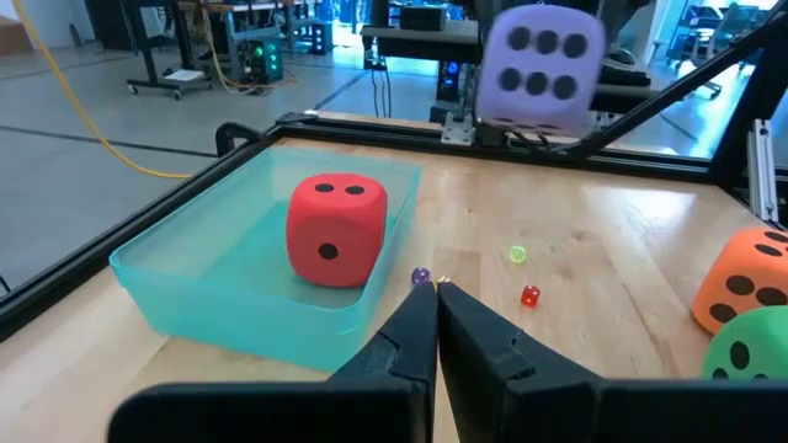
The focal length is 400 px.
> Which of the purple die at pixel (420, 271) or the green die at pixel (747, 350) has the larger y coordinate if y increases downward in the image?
the green die
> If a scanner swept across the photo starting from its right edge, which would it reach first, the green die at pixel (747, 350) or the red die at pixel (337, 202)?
the green die
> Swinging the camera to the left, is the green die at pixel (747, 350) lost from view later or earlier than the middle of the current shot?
earlier
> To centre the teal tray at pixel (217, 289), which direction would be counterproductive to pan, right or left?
right
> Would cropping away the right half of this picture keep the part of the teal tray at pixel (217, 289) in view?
yes
